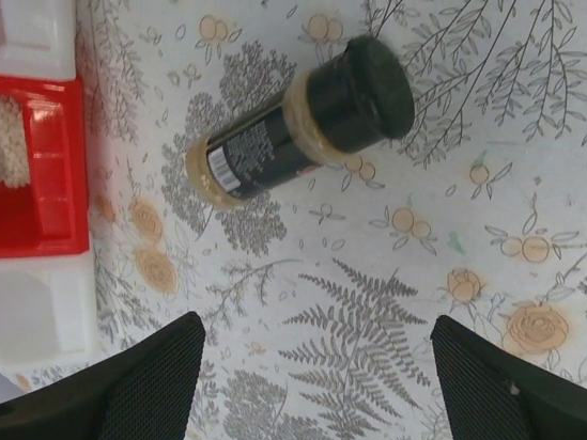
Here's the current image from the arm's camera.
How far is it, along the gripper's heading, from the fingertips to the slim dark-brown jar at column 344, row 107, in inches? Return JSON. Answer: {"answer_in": 2.8}
